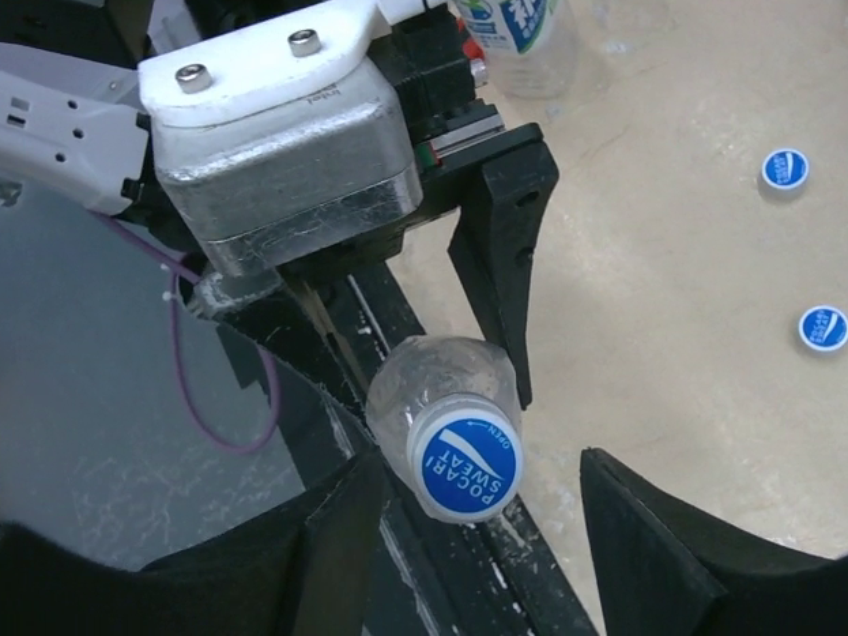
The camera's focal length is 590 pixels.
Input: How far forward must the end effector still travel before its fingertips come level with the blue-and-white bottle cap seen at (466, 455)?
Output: About 0.5 cm.
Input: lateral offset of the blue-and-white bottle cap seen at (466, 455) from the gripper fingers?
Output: Left: 0.4 cm.
